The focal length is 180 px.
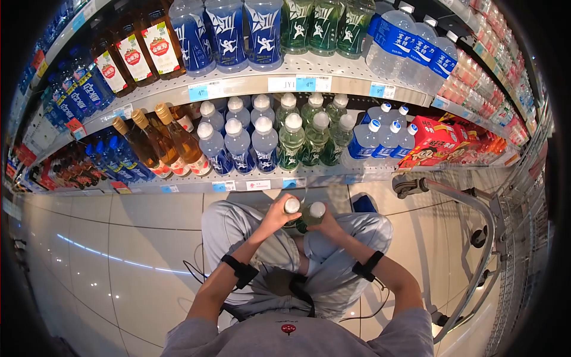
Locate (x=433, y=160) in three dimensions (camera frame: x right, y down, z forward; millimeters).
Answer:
(682, -85, 601)

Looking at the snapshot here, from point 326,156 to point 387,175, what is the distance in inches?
12.45

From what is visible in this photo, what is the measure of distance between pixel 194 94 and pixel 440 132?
2.596 ft

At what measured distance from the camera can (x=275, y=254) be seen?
50.6 centimetres

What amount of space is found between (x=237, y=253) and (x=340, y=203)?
468mm

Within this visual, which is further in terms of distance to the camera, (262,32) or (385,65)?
(385,65)

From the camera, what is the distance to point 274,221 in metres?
0.450

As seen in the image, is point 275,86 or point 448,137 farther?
point 448,137

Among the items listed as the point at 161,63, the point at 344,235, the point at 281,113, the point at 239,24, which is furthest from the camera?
the point at 281,113

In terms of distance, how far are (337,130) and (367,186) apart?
422 mm

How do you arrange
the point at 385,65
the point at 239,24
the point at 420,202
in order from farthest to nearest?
the point at 420,202
the point at 385,65
the point at 239,24

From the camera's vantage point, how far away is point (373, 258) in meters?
0.362

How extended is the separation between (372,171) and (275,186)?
37.2cm

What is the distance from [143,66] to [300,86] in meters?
0.376

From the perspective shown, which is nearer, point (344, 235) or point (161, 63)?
point (161, 63)

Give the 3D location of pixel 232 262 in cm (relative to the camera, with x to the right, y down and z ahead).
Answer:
(-10.9, 18.7, 37.1)

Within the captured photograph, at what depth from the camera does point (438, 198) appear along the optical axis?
2.523 ft

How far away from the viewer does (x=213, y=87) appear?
33.5cm

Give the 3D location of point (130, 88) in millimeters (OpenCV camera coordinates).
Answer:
(-392, -237, 310)

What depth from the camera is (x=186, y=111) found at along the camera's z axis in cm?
59.3

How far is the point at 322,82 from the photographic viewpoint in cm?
35.3

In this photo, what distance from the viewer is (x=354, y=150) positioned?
52.7cm

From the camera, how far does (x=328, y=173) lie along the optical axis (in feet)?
2.027
